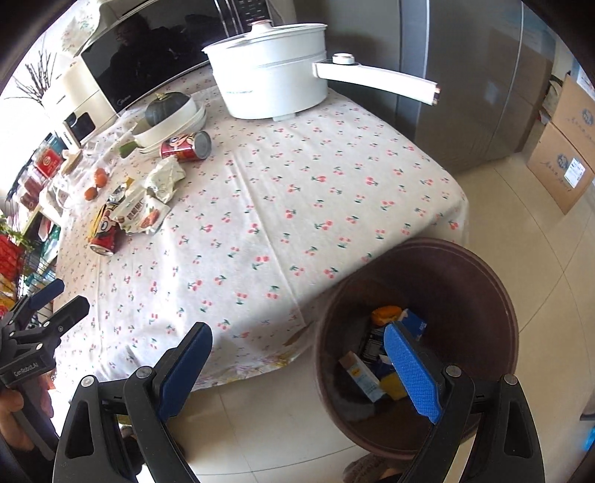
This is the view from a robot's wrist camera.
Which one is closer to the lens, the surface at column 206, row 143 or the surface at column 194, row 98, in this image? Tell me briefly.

The surface at column 206, row 143 is closer.

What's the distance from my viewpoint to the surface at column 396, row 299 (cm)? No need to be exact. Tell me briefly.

Around 40 cm.

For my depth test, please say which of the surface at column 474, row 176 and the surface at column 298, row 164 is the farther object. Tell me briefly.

The surface at column 474, row 176 is the farther one.

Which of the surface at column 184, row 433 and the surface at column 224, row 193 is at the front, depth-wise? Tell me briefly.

Pretty sure it's the surface at column 224, row 193.

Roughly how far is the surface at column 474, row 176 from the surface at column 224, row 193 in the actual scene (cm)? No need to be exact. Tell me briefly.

Somewhere around 83 cm.

